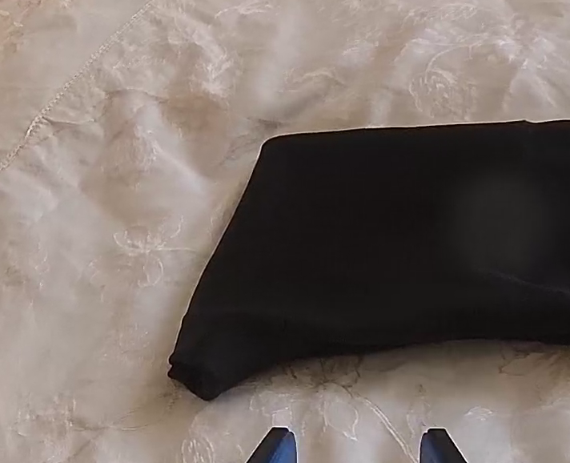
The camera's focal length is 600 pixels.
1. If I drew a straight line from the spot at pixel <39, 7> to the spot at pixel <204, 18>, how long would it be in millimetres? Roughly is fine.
approximately 173mm
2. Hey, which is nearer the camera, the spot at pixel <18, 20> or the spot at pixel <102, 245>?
the spot at pixel <102, 245>
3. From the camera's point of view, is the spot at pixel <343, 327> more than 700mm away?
no
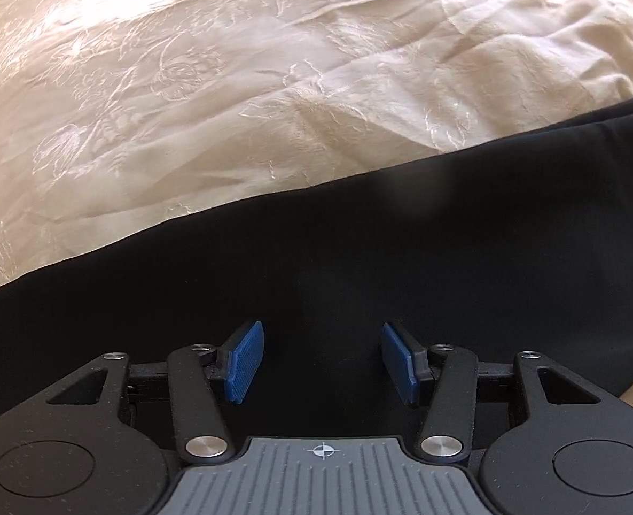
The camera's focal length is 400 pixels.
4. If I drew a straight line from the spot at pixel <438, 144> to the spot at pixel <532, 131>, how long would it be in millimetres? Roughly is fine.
approximately 57mm
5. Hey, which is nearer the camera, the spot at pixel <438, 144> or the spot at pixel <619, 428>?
the spot at pixel <619, 428>
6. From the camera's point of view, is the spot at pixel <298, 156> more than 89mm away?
yes
